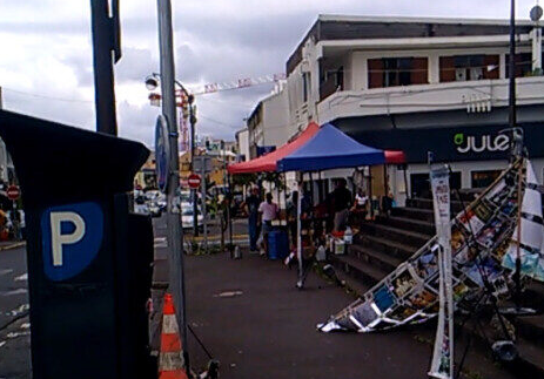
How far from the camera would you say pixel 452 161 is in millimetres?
27301

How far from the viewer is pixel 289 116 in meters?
43.8

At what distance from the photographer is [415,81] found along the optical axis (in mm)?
31210

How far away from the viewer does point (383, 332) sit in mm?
8894

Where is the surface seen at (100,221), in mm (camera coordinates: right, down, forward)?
(-868, 161, 3632)

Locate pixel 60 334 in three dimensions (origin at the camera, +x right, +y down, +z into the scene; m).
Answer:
(-1.07, 0.74, 3.60)

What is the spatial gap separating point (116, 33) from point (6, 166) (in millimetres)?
52367

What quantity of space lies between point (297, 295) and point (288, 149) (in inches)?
206

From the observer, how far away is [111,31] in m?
7.12

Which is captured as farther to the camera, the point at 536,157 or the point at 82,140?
the point at 536,157

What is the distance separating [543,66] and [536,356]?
2937 cm

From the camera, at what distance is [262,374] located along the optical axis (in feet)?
24.0

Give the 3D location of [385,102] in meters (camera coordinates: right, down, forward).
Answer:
(4.37, -3.33, 27.55)

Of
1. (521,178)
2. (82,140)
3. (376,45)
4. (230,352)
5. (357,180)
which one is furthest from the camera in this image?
(376,45)

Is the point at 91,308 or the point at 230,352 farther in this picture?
the point at 230,352

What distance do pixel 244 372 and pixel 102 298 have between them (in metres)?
4.10

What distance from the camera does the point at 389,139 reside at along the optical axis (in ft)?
90.3

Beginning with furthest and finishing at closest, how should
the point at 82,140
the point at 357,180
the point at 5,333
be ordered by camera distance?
the point at 357,180
the point at 5,333
the point at 82,140

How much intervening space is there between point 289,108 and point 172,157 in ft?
121

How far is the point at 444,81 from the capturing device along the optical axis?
3142 centimetres

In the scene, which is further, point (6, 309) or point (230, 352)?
point (6, 309)

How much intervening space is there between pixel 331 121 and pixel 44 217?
25332 mm

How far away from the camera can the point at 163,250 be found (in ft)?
89.1
